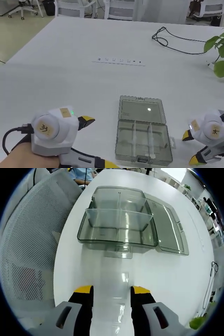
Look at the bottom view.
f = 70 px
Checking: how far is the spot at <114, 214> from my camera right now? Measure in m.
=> Roughly 0.109 metres
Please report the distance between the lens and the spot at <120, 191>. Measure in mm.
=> Roughly 138 millimetres
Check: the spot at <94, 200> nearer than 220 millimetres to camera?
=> Yep
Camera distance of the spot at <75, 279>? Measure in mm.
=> Roughly 121 millimetres
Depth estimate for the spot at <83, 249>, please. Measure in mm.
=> Roughly 136 millimetres
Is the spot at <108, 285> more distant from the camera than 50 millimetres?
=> Yep
